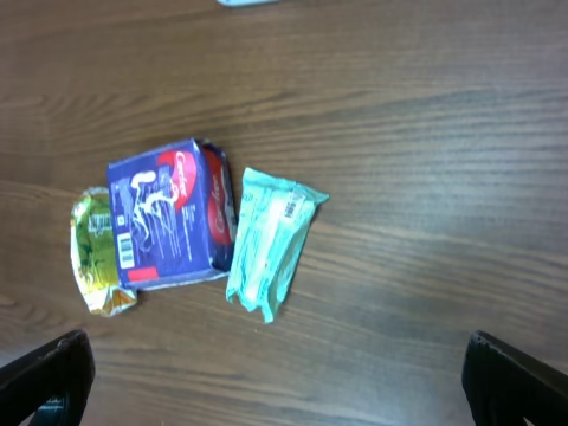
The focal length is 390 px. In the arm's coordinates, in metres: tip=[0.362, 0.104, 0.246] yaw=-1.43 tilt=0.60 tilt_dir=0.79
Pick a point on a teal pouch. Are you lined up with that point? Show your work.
Teal pouch: pixel (281, 202)
Going straight down, the gripper lands at: (390, 263)
Error right in the picture ≈ -0.094 m
Error up in the picture ≈ 0.053 m
Picture right, in the arm's axes = (cos(yaw), sin(yaw)) = (cos(-1.43), sin(-1.43)) = (0.140, -0.990)
Picture up, in the arm's axes = (-sin(yaw), cos(yaw)) = (0.990, 0.140)
Move = error right * picture right + error up * picture up = -0.094 * (0.140, -0.990) + 0.053 * (0.990, 0.140) = (0.039, 0.100) m
Target = tip + move = (0.362, 0.104) + (0.039, 0.100) = (0.401, 0.204) m
Length of the move = sqrt(0.039^2 + 0.100^2) = 0.107 m
Lined up (within 0.02 m)? 0.107 >= 0.02, so no
